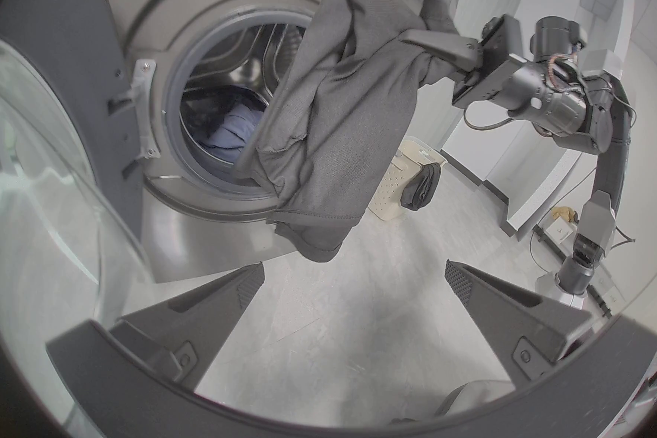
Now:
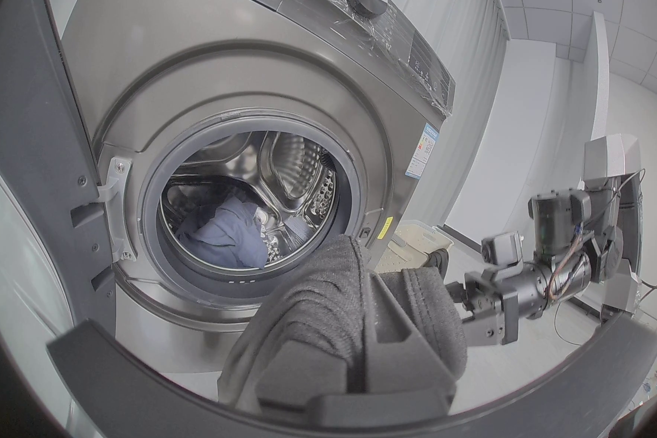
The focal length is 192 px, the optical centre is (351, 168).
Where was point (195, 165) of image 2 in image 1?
[201, 78]
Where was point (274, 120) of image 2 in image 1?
[283, 14]
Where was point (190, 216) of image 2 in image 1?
[200, 128]
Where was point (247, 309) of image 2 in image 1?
[263, 198]
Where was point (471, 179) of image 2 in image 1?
[473, 109]
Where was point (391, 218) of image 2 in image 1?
hidden
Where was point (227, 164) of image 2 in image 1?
[232, 75]
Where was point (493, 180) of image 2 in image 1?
[494, 113]
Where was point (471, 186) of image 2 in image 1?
[472, 115]
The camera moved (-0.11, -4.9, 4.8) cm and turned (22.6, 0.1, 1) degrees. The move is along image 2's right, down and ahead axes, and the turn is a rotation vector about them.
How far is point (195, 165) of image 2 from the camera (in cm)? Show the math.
In image 1: (201, 78)
Lens distortion: too large to triangulate
Estimated depth ≈ 39.0 cm
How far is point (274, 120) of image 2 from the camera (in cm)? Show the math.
In image 1: (283, 14)
Lens distortion: too large to triangulate
Estimated depth ≈ 19.9 cm
